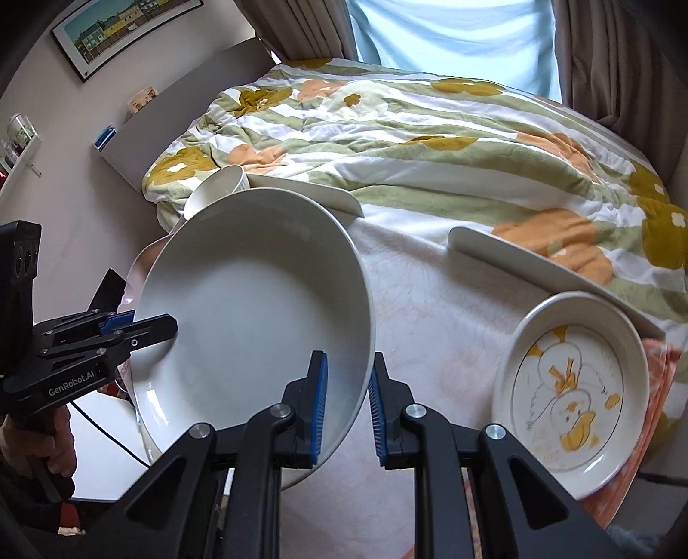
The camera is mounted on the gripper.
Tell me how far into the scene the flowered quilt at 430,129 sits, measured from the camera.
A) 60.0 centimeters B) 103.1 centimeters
A
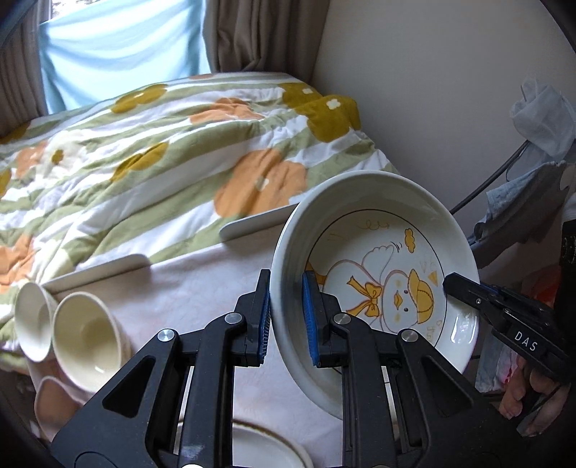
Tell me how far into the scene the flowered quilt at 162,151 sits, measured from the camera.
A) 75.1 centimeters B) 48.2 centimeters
B
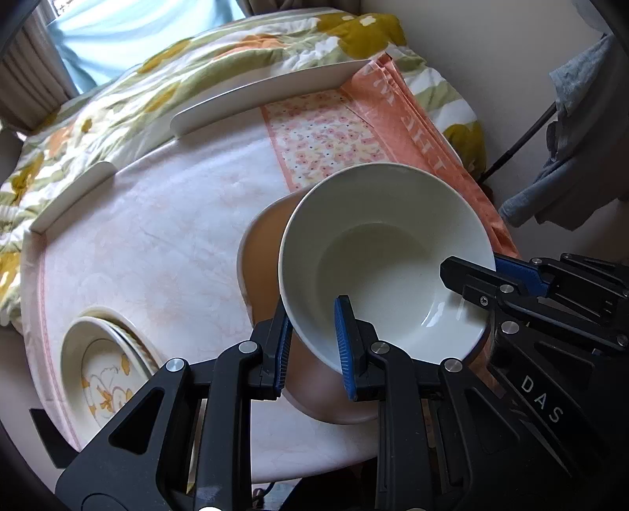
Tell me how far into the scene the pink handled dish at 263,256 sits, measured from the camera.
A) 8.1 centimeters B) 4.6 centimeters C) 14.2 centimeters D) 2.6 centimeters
C
